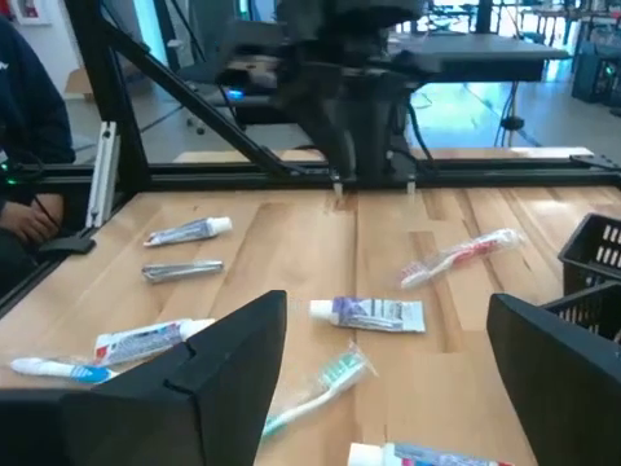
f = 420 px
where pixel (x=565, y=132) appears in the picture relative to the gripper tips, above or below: above
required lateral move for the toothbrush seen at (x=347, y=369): left
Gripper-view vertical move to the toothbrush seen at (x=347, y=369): down
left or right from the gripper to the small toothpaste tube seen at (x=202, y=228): left
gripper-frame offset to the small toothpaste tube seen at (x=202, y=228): left by 19.7 cm, down by 11.6 cm and forward by 38.4 cm
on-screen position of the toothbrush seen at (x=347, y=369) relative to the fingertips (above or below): below
